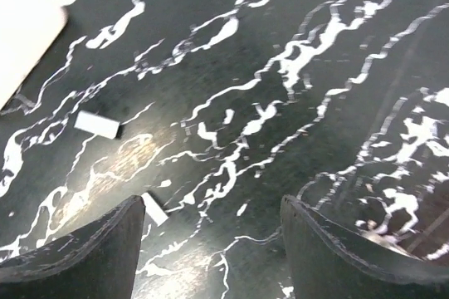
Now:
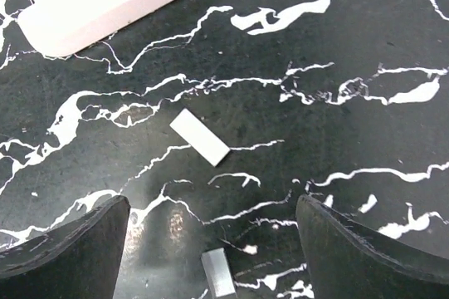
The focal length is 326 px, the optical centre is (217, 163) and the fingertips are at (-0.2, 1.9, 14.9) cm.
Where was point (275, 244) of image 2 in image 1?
[180, 172]
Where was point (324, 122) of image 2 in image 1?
[174, 78]
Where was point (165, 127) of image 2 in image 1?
[76, 130]
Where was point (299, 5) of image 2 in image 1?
[124, 15]
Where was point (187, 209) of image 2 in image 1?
[113, 176]
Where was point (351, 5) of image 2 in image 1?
out of view
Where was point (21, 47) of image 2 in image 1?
out of view
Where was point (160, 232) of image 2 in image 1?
[101, 200]
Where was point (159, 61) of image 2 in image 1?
[55, 91]
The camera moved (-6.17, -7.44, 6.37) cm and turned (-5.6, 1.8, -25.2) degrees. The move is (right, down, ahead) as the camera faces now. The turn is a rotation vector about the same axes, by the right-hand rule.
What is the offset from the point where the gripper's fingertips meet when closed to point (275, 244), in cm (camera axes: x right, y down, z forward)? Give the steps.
In image 1: (180, 172)
Lens distortion: small
With the camera's turn undone = (180, 172) rotated by (5.6, -1.8, 25.2) degrees = (176, 122)
Shift in y = 122 - 244 = -122 px
Pixels from centre = 122 - 163 = -41 px
Depth = (focal length × move down - pixels from centre × move ahead) / shift = (326 × (-7.44) - (-41) × 6.37) / (-122) = (-2425.44 - (-261.17)) / (-122) = -2164.27 / (-122) = 17.7 cm
Right of the camera = (x - centre x) × depth / focal length = (275 - 217) × 17.7 / 326 = 3.1 cm
Down from the camera = (y - centre y) × depth / focal length = (244 - 163) × 17.7 / 326 = 4.4 cm
From the fingertips = (right, down, depth) - fingertips = (3.1, 4.4, 17.7) - (-0.2, 1.9, 14.9) = (3.3, 2.5, 2.8) cm
Would closing now pinch that exact spot? no
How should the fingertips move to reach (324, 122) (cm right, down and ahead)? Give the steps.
In image 1: (174, 78)
Lens distortion: small
With the camera's turn undone = (174, 78) rotated by (5.6, -1.8, 25.2) degrees = (211, 31)
Shift in x = 211 - 324 = -113 px
Pixels from centre = 211 - 217 = -6 px
Depth = (focal length × move right - pixels from centre × move ahead) / shift = (326 × (-6.17) - (-6) × 6.37) / (-113) = (-2011.42 - (-38.22)) / (-113) = -1973.2 / (-113) = 17.5 cm
Right of the camera = (x - centre x) × depth / focal length = (324 - 217) × 17.5 / 326 = 5.7 cm
Down from the camera = (y - centre y) × depth / focal length = (122 - 163) × 17.5 / 326 = -2.2 cm
From the fingertips = (right, down, depth) - fingertips = (5.7, -2.2, 17.5) - (-0.2, 1.9, 14.9) = (5.9, -4.1, 2.6) cm
Would closing now pinch that exact spot? no
